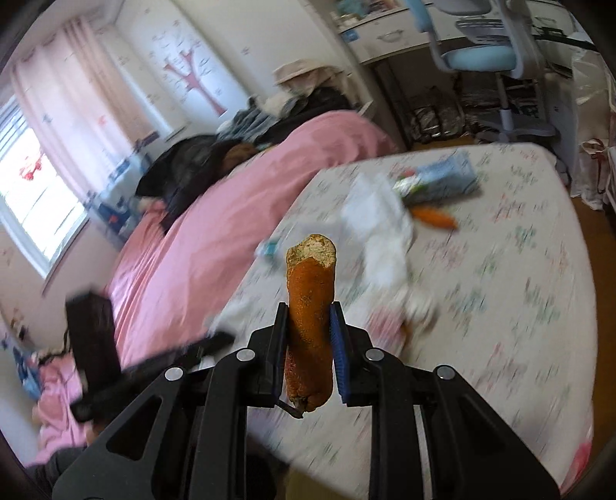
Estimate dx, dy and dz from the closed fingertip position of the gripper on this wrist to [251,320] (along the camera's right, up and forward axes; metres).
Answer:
(-0.080, -0.065, 0.196)

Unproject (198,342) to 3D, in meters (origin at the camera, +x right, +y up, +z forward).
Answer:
(-0.097, -0.082, 0.186)

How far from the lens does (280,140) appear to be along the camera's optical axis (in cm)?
87.2

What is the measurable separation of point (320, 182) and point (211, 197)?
1.414ft

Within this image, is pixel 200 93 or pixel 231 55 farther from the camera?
pixel 200 93

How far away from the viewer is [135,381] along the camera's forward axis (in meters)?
0.112

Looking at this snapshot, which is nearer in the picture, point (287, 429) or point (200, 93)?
point (287, 429)

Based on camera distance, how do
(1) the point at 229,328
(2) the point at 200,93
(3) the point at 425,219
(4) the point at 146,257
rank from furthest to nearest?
(2) the point at 200,93, (4) the point at 146,257, (1) the point at 229,328, (3) the point at 425,219

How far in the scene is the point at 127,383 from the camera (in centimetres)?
10.8

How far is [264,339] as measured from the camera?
88 millimetres

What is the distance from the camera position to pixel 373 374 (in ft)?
0.225

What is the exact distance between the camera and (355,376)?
68mm

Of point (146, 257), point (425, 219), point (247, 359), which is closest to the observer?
point (247, 359)

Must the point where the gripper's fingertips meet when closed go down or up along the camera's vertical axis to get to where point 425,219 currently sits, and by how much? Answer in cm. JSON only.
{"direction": "up", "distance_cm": 7.5}

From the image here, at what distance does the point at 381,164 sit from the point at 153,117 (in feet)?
5.805

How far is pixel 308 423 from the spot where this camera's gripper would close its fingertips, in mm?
139

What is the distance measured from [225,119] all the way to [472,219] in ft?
5.311

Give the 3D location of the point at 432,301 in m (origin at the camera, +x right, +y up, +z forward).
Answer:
(0.115, -0.046, 0.190)

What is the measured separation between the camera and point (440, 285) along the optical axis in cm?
21.3

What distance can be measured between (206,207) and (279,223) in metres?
0.351

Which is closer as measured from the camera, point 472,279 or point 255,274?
point 472,279

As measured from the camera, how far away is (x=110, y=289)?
897 mm

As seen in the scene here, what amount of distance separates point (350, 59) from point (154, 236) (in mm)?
1266

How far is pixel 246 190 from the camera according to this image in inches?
21.86

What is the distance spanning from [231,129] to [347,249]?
1072mm

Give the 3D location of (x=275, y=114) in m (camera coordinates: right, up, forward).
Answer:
(-0.133, 0.579, 0.888)

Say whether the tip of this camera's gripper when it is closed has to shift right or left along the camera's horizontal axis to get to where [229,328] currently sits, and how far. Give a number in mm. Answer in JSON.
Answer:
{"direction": "left", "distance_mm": 118}
